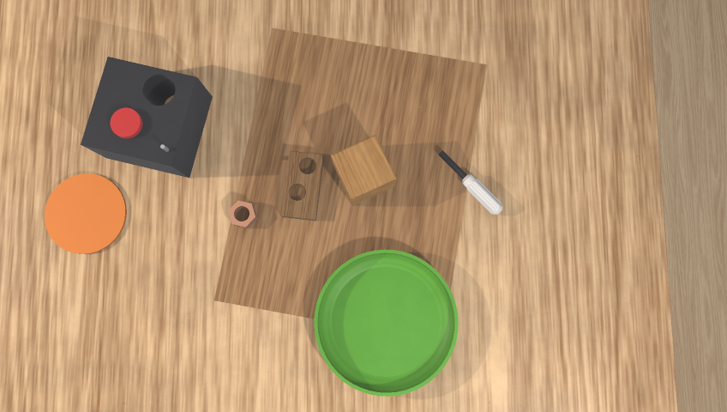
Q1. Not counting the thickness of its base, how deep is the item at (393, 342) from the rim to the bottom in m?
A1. 0.015 m

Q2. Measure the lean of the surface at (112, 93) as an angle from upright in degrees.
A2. 90°

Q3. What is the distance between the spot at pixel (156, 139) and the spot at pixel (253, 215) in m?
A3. 0.122 m

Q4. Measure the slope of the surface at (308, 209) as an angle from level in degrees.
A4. 0°

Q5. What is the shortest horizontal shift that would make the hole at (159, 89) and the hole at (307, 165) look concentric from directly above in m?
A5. 0.159 m

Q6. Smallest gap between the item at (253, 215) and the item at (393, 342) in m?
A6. 0.100 m

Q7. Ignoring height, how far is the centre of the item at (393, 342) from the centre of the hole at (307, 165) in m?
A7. 0.182 m

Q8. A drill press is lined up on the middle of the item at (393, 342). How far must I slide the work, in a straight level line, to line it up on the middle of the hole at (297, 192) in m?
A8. 0.163 m

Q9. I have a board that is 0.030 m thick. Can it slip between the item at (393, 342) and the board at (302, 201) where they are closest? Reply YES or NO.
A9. YES

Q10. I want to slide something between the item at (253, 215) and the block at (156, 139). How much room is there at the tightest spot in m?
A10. 0.059 m

